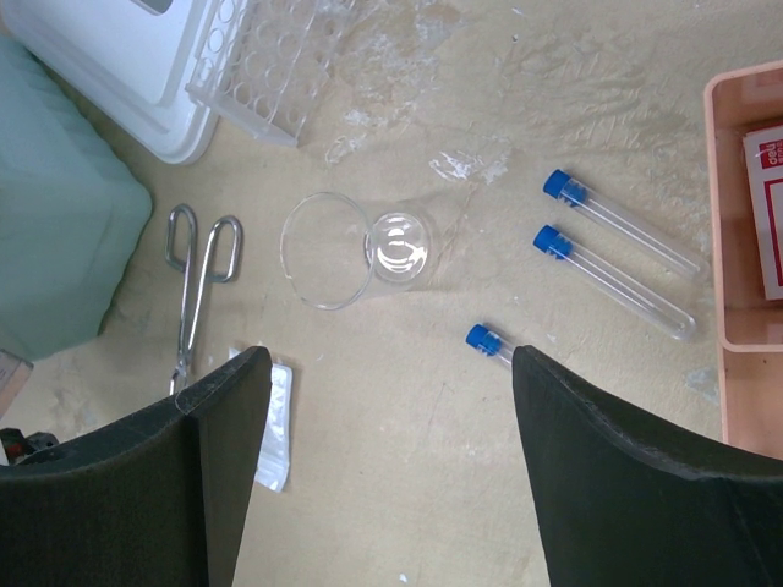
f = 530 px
Give the coordinates of the white packet relative to where the fingertips meet when the gripper is closed, in cm, camera axes x forward, y left, z up.
[23.7, 8.8, -10.3]
